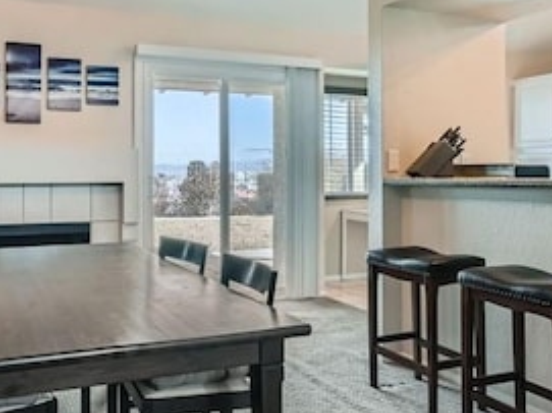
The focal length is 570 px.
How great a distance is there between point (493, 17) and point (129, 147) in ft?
8.95

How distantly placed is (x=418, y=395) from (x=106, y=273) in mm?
1789

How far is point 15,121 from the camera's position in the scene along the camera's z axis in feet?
13.1

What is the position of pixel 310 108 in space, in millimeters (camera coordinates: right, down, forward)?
(287, -908, 5273)

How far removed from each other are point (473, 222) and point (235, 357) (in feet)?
6.70

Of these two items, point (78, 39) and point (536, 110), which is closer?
point (78, 39)

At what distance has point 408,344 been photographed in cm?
371

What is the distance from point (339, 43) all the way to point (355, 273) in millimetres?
2329

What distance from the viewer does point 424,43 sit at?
142 inches

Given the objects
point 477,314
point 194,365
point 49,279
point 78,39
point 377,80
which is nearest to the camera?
point 194,365

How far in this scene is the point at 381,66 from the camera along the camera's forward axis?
3472 mm

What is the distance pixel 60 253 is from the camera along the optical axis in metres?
2.63

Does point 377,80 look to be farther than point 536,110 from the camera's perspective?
No

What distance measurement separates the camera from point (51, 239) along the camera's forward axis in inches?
162

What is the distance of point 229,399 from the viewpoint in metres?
1.82

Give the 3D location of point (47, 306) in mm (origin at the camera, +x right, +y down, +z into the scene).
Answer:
(-693, 299, 1669)

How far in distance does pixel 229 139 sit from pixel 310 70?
1.00 meters

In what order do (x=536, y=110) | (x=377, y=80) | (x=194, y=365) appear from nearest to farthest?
(x=194, y=365) < (x=377, y=80) < (x=536, y=110)

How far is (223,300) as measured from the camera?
183 centimetres

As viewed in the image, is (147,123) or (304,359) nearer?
(304,359)

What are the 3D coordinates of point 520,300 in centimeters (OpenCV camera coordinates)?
(91, 35, 235)

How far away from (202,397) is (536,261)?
1.84 meters

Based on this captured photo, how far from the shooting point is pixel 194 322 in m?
1.57
